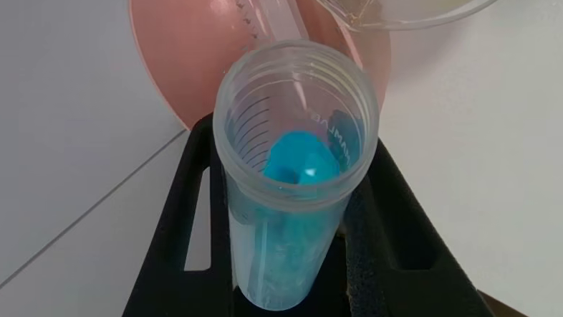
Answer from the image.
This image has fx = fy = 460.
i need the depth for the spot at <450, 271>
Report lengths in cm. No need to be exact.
8

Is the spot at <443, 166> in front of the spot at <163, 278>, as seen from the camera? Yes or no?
No.

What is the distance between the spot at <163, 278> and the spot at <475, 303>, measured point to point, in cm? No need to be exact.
5

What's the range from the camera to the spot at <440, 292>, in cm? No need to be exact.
8

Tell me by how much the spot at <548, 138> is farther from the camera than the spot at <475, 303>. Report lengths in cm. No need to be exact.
17

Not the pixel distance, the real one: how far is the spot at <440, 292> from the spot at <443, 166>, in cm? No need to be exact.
23

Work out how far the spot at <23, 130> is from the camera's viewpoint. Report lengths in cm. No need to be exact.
30

